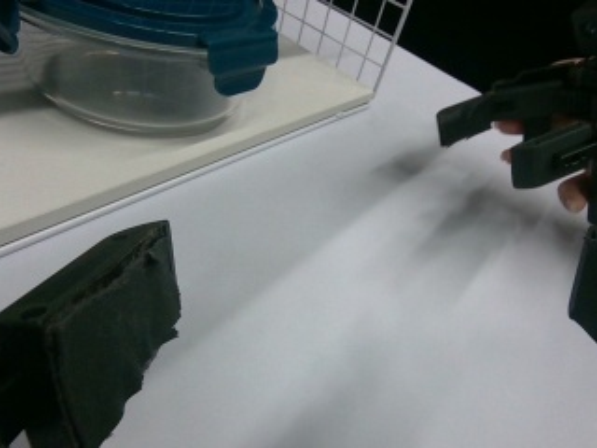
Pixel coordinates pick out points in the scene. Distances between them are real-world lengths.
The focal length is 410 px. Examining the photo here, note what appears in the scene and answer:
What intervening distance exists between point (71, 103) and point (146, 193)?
0.064m

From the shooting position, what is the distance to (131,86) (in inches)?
8.61

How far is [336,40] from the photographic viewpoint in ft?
1.553

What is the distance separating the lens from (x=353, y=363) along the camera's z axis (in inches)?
7.28

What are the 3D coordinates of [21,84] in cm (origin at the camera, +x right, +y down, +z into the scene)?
(-15.8, -8.0, 24.6)

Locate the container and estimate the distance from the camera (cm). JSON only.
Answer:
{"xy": [135, 64], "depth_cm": 20.9}

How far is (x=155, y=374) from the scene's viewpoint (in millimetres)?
162

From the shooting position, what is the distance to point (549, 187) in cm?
36.3

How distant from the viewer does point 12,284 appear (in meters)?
0.174

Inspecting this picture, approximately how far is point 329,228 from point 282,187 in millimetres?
42

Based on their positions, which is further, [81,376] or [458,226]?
[458,226]

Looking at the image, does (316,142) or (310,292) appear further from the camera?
(316,142)

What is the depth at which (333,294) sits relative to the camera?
211 mm

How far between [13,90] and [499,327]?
305mm

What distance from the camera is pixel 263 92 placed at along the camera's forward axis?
317 millimetres

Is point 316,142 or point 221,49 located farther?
point 316,142

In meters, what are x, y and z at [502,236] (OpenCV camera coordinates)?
(0.152, 0.009, 0.287)

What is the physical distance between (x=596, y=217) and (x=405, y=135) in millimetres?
165
